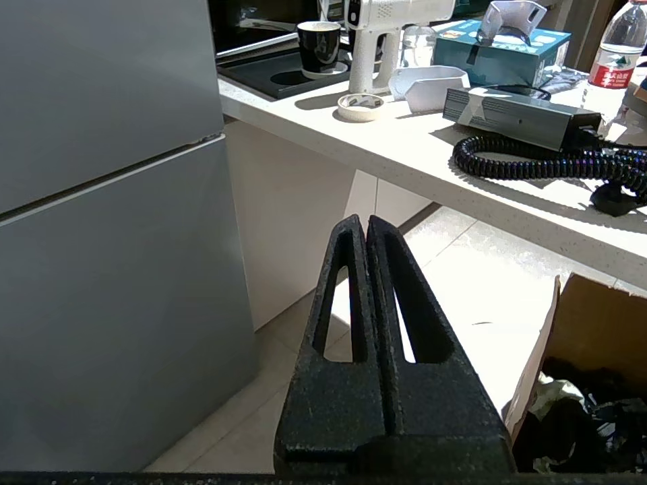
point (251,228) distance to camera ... 1027 millimeters
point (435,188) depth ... 555 millimeters
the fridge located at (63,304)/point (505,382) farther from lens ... Point (505,382)
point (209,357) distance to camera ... 993 millimeters
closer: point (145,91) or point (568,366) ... Point (145,91)
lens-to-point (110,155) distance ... 642 millimeters
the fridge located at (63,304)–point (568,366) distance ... 1111 millimeters
